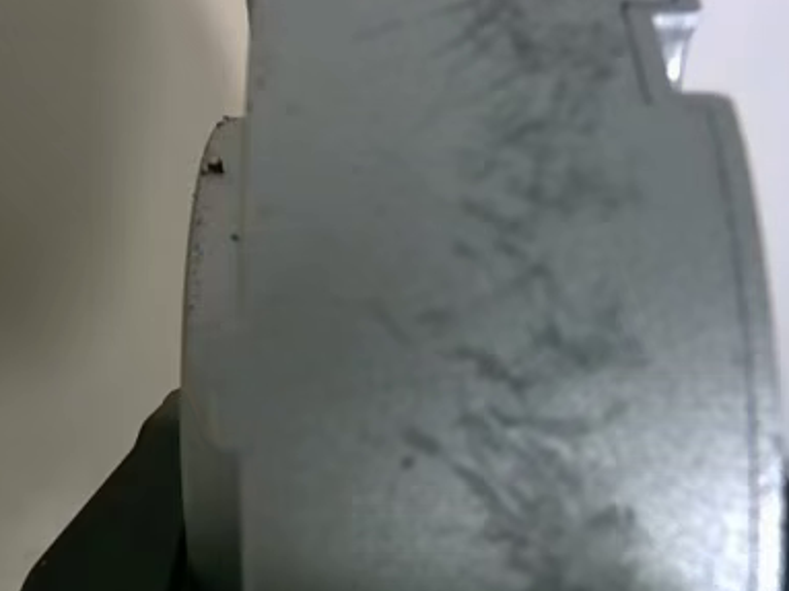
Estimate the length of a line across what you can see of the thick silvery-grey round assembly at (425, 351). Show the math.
True size ~ 4.1 cm
Edge pixels: (185, 353), (770, 350)
Apparent size = sqrt((770 - 185)**2 + (353 - 350)**2) = 585 px
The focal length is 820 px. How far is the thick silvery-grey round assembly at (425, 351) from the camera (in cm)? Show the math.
Distance from the camera = focal length * true size / apparent size = 820 * 4.1 / 585 = 5.7 cm
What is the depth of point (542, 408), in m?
0.054
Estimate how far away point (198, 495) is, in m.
0.061
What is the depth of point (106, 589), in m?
0.064
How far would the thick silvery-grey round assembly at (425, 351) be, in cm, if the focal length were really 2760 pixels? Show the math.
Distance from the camera = focal length * true size / apparent size = 2760 * 4.1 / 585 = 19.3 cm
